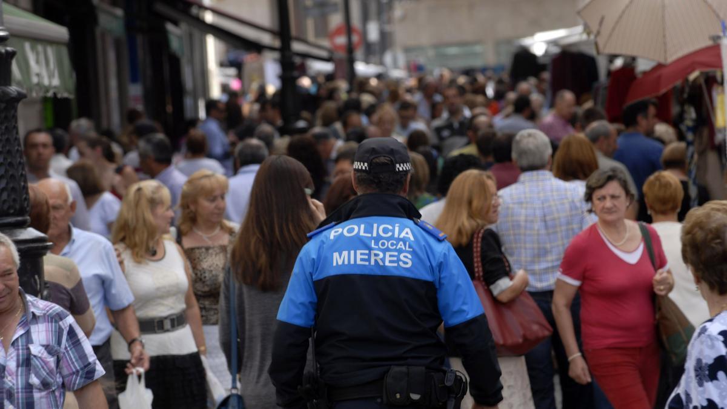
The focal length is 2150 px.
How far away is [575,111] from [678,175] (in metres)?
8.72

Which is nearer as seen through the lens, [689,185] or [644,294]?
[644,294]

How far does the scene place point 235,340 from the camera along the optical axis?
9965 millimetres

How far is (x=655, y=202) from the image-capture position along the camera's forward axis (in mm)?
13150

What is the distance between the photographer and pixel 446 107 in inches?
1389

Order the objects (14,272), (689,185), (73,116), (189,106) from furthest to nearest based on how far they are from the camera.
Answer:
1. (189,106)
2. (73,116)
3. (689,185)
4. (14,272)

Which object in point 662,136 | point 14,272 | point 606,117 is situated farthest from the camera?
point 606,117

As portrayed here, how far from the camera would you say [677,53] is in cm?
1411

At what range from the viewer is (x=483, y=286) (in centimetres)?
1116

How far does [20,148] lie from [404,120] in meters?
19.4

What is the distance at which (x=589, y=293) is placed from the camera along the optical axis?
1176 centimetres

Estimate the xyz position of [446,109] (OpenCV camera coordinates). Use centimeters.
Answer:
(134, -153, 3464)

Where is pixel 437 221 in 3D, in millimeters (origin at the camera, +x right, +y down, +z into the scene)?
(405, 93, 11815)

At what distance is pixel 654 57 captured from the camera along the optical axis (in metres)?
14.5

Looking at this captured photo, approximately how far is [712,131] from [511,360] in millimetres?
6862

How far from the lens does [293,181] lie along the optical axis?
32.0 feet

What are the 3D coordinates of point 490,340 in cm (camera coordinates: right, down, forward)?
(47, 51, 800)

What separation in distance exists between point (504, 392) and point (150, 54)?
34092mm

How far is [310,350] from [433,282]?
112 centimetres

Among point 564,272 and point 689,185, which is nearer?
point 564,272

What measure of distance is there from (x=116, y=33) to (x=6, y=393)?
93.2 feet

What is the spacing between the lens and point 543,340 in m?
11.3

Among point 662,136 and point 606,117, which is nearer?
point 662,136
